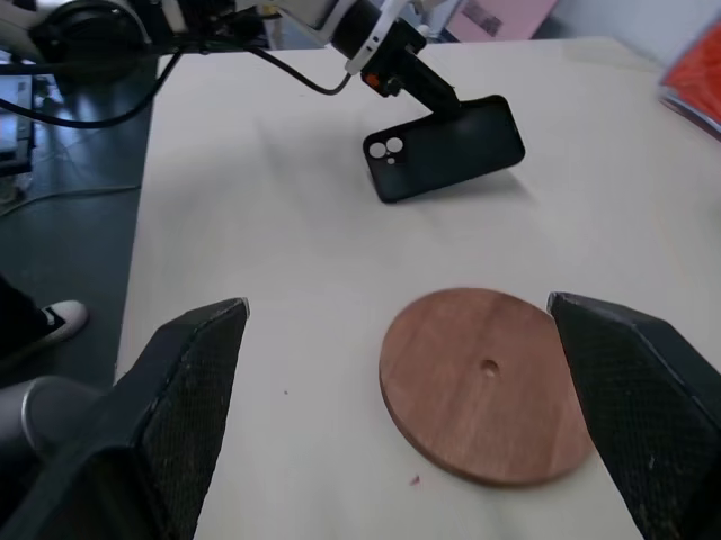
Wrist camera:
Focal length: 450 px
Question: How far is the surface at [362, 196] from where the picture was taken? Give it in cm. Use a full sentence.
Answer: In this image, the depth of the surface at [362, 196] is roughly 41.1cm.

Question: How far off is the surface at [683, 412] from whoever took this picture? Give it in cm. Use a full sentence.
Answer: The range from the camera to the surface at [683, 412] is 6.1cm.

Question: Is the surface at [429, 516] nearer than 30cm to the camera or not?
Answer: Yes

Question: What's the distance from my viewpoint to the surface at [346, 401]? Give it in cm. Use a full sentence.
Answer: In this image, the depth of the surface at [346, 401] is roughly 27.6cm.

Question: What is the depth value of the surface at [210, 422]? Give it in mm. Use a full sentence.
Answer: The surface at [210, 422] sits 78mm from the camera.

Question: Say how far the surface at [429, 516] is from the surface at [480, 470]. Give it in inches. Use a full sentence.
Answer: The vector from the surface at [429, 516] to the surface at [480, 470] has a length of 1.4in.

